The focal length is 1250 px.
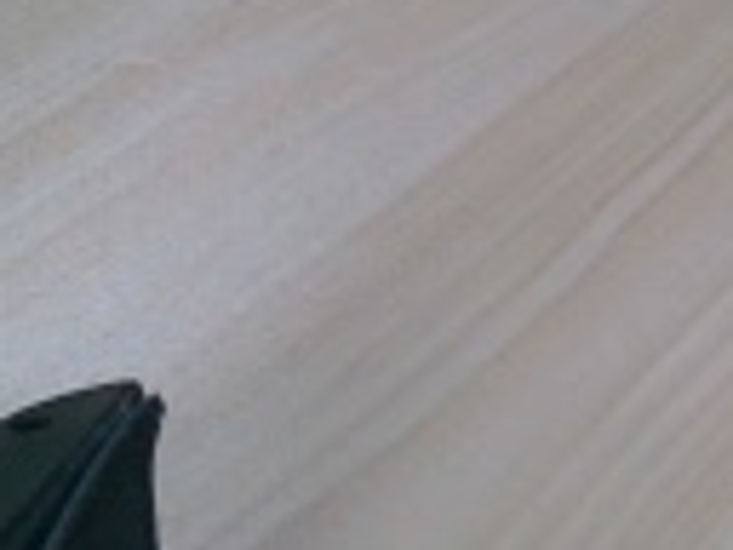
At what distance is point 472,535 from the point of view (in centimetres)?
16.7

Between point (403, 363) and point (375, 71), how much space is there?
5.0cm

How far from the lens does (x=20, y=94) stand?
6.97 inches

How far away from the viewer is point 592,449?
18.0cm

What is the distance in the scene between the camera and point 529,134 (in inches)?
8.02

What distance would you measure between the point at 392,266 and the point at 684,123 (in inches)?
2.61

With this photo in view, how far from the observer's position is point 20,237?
167 millimetres

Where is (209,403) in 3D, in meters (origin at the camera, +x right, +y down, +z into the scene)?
(-0.020, 0.017, 0.165)

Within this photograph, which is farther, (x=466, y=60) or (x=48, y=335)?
(x=466, y=60)

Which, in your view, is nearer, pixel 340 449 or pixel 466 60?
pixel 340 449

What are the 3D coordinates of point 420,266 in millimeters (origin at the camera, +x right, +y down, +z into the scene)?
(8, -1, 185)

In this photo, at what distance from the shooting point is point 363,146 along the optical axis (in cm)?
19.2

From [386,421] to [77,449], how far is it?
0.09m

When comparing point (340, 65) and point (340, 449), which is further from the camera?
point (340, 65)

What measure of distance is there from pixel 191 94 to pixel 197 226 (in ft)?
0.07

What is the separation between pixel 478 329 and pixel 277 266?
3.1 cm

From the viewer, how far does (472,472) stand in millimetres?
172

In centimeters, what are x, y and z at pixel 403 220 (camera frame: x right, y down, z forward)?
(0.6, -0.8, 18.8)

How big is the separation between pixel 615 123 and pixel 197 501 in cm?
9.9

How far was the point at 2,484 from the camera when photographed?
0.08 meters

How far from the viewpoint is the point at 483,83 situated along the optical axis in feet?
0.67
